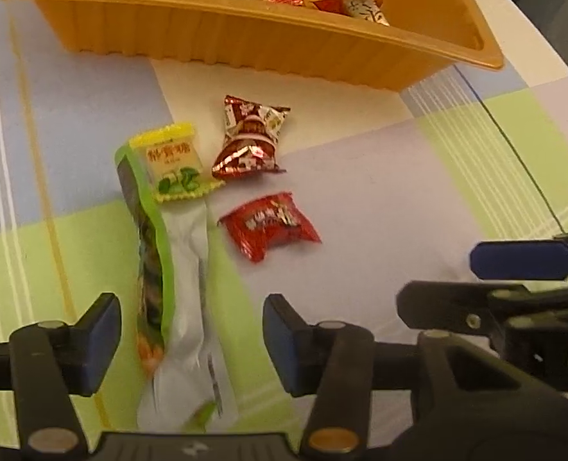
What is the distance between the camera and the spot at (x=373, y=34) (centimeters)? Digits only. 21.1
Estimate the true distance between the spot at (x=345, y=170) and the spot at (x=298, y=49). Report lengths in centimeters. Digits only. 6.9
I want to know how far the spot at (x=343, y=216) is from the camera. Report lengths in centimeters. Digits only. 23.9
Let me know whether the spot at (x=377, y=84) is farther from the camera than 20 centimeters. yes
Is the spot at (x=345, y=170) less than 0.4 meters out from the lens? yes
